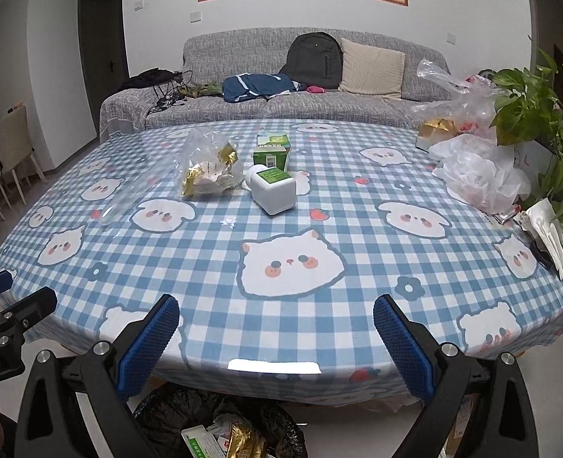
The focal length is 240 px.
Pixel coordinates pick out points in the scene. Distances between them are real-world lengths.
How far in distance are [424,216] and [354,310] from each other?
18.5cm

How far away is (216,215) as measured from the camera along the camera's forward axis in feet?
0.969

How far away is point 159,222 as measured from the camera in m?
0.286

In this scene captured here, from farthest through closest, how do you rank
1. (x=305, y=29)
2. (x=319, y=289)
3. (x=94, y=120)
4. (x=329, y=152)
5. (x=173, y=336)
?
(x=94, y=120), (x=305, y=29), (x=329, y=152), (x=319, y=289), (x=173, y=336)

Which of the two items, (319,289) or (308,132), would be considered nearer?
(319,289)

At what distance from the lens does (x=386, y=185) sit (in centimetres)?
34.8

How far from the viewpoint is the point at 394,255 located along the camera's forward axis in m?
0.240

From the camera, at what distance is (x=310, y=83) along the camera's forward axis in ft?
4.033

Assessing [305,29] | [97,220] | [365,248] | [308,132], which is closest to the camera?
[365,248]

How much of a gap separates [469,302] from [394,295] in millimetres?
92

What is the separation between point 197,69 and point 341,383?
1.776 meters

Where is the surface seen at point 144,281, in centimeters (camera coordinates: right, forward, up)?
(-14.0, 21.6, -5.4)

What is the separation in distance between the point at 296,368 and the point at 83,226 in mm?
361

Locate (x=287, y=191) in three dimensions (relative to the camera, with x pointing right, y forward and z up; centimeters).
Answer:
(0.7, 27.8, 4.3)

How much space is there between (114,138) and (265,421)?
2.844 feet

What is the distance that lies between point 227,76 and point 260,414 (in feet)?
5.474

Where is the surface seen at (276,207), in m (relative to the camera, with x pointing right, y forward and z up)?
(-0.005, 0.284, 0.025)

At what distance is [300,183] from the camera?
0.349 m

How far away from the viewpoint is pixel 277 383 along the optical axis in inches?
6.53

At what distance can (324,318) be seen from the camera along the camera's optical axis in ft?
0.622

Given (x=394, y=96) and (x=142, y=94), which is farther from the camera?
(x=394, y=96)

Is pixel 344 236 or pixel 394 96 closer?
pixel 344 236

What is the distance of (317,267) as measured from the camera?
0.232 meters
